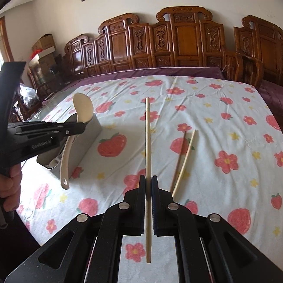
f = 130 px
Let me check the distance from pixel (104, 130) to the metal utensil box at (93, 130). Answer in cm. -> 4.0
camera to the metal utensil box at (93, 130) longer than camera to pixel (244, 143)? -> Yes.
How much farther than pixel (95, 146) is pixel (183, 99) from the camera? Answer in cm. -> 7.8
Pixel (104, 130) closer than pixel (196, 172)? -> No.
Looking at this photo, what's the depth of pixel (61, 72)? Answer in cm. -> 157.7
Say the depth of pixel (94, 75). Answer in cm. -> 149.6
